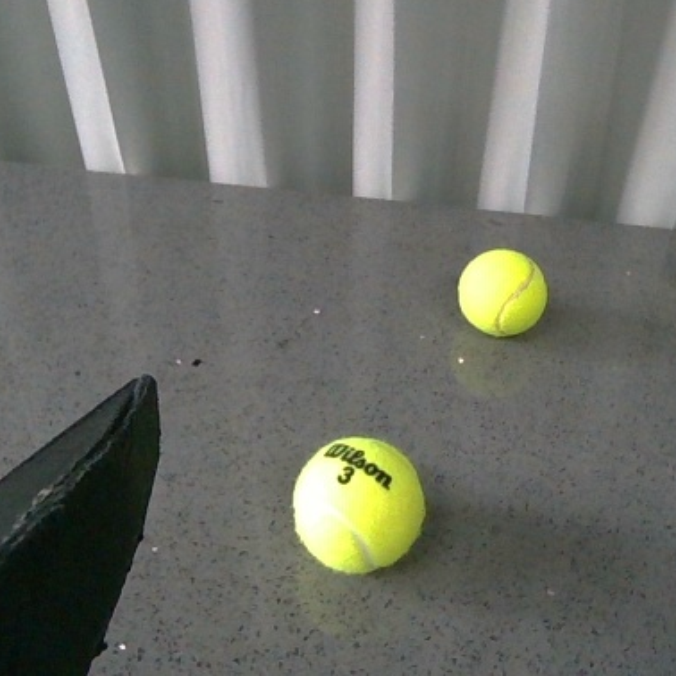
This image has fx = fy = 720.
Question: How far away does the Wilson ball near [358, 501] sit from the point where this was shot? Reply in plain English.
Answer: From the viewpoint of this photo, the Wilson ball near [358, 501] is 34.4 cm away.

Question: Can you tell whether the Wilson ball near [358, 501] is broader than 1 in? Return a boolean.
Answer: true

